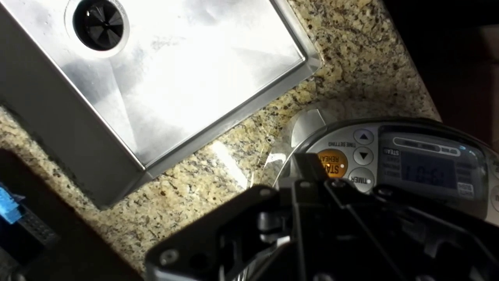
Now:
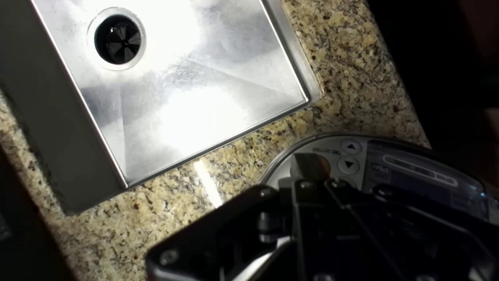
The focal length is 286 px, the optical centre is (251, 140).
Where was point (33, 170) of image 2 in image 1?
[59, 176]
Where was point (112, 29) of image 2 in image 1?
[88, 13]
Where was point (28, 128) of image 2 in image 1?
[40, 138]
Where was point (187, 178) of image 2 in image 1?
[204, 161]
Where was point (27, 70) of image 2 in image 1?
[18, 76]
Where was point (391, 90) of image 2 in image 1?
[390, 48]
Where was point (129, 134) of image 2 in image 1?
[134, 119]
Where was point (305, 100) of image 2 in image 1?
[302, 59]
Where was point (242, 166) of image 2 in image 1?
[254, 143]
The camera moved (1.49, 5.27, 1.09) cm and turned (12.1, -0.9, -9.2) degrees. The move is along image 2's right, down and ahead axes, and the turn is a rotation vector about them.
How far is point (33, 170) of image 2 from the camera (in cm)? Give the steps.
Match in image 1: (59, 176)
Lens distortion: small
Without the rotation = (59, 176) rotated by (-12.1, 0.9, 9.2) degrees = (50, 206)
Shift in y = 206 - 170 = 36 px
Pixels from centre = 206 - 140 = 66 px
Depth = (focal length * move down - pixels from centre * move ahead) / shift = (286 * 5.27 - 66 * 1.09) / 36 = (1507.22 - 71.94) / 36 = 1435.28 / 36 = 39.9 cm
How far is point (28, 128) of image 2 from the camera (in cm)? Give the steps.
Match in image 1: (40, 138)
Lens distortion: small
Without the rotation = (40, 138) rotated by (-12.1, 0.9, 9.2) degrees = (43, 165)
Shift in y = 165 - 128 = 37 px
Pixels from centre = 165 - 140 = 25 px
Depth = (focal length * move down - pixels from centre * move ahead) / shift = (286 * 5.27 - 25 * 1.09) / 37 = (1507.22 - 27.25) / 37 = 1479.97 / 37 = 40.0 cm
